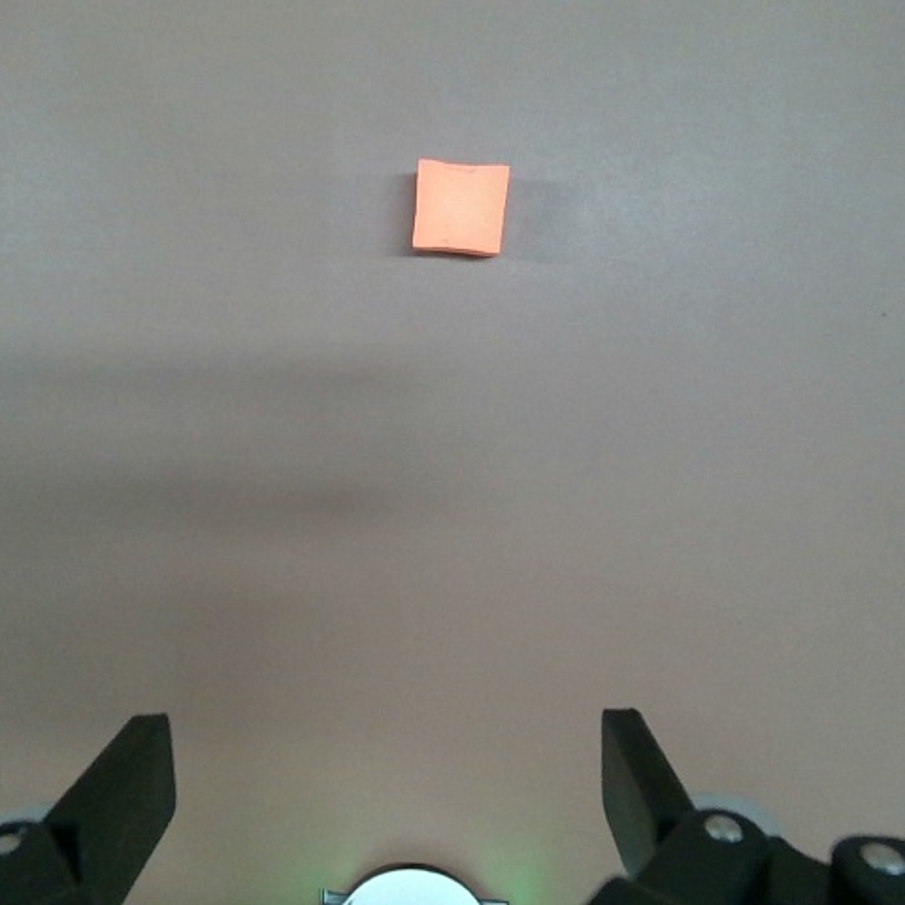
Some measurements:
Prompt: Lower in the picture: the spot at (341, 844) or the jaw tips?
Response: the spot at (341, 844)

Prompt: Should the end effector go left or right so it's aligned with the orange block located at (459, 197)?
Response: right

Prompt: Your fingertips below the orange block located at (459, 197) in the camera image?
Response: yes

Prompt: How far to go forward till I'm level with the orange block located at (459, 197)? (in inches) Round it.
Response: about 15 in

